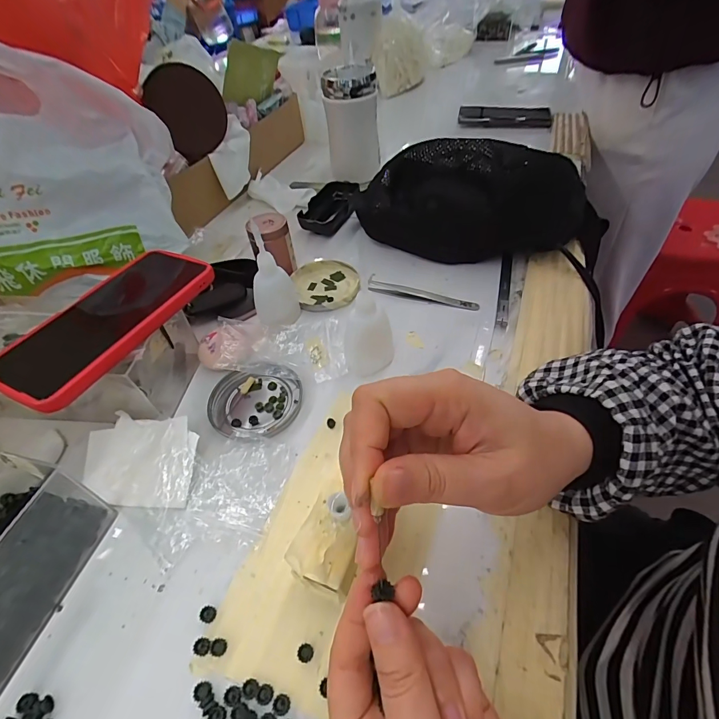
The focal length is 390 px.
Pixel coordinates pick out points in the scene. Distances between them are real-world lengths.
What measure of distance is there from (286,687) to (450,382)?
0.191 metres

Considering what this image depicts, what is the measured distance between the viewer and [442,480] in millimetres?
157

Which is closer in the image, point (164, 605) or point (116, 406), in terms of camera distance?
point (164, 605)

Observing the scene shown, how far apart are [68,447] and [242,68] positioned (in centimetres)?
54.4

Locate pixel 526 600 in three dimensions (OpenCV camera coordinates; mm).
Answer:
(99, 143, 230)

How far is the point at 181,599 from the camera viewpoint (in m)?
0.244

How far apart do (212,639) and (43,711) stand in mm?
90

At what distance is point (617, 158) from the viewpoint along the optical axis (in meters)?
0.654

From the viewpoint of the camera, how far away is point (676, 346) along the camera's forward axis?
30.6cm

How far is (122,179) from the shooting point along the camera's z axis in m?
0.406

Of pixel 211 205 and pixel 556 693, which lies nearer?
pixel 556 693

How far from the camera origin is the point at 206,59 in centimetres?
69.2

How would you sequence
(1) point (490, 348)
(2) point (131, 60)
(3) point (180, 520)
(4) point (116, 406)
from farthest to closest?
(2) point (131, 60) → (1) point (490, 348) → (4) point (116, 406) → (3) point (180, 520)

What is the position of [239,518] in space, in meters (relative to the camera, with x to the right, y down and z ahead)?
(-0.083, 0.110, 0.268)

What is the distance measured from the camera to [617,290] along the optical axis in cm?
85.9

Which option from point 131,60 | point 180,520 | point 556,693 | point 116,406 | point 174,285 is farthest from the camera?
point 174,285

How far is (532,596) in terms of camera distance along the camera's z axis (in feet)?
0.758

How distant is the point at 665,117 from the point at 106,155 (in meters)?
0.785

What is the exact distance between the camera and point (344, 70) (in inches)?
20.77

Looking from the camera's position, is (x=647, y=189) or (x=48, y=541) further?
(x=647, y=189)

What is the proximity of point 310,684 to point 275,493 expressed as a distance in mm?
111

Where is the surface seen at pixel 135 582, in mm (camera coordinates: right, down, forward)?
(-145, 145, 251)

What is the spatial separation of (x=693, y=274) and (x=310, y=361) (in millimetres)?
1040
